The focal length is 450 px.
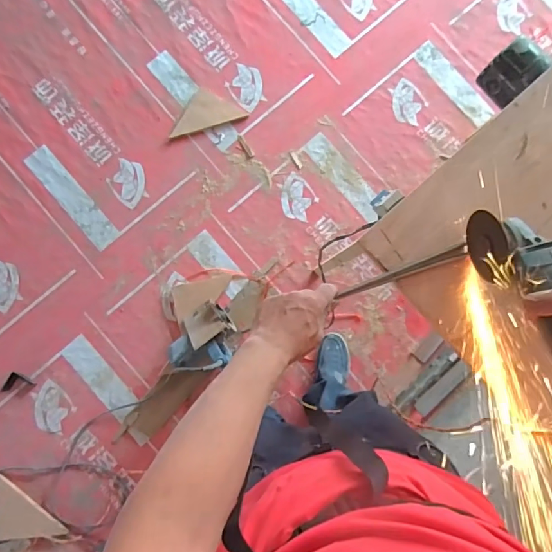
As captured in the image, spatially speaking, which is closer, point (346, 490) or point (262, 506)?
point (346, 490)

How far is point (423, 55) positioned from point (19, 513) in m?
1.930

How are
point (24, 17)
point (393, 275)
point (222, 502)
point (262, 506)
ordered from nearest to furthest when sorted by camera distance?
point (222, 502) → point (262, 506) → point (393, 275) → point (24, 17)

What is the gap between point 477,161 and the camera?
0.652 m

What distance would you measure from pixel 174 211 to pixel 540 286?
3.698 ft

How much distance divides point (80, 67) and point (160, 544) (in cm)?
148.2

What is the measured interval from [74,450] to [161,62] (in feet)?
4.099

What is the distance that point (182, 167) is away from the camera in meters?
1.440

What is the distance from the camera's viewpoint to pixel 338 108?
147.4 cm

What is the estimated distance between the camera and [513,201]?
2.110 ft

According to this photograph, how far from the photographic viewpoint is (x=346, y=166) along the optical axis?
146.9cm

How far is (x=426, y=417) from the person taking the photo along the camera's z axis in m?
1.441

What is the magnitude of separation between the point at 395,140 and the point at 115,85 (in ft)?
3.012

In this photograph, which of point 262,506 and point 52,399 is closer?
point 262,506

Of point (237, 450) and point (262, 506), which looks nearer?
point (237, 450)

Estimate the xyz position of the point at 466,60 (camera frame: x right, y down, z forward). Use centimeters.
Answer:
(63.6, -72.2, 150.0)

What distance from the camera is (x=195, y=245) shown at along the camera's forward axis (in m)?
1.429

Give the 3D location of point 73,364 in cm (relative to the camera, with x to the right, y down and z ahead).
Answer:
(-63.0, 27.5, 139.3)

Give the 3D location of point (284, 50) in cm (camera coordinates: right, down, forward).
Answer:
(2.6, -72.8, 144.9)

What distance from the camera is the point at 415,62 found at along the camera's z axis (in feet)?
4.882

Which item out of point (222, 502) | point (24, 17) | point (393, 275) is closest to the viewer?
point (222, 502)

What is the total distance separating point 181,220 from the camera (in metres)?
1.424

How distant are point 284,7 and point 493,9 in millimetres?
701
